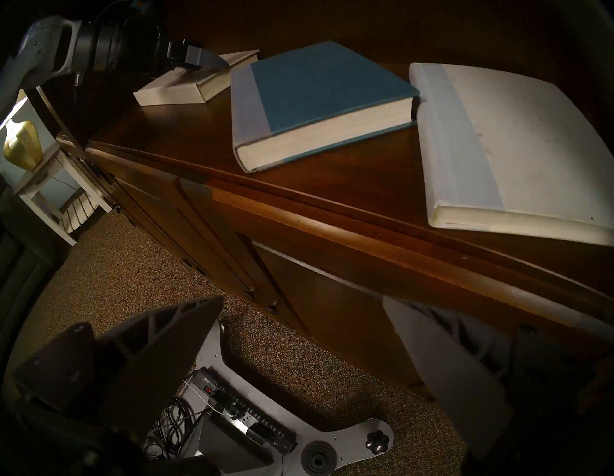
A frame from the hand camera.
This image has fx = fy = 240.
Query: How far back from the lens is point (x=424, y=256), in cm? Number only.
Result: 13.6
Query: Could you estimate how far point (x=135, y=207) is from the camera, in cm? Number only.
Result: 55.3
Query: Estimate how far from the lens point (x=215, y=356) is. [cm] Number only.
Result: 76.8
Query: Any idea how far point (x=527, y=277) is from point (x=215, y=356), in cm? Number only.
Result: 87.7
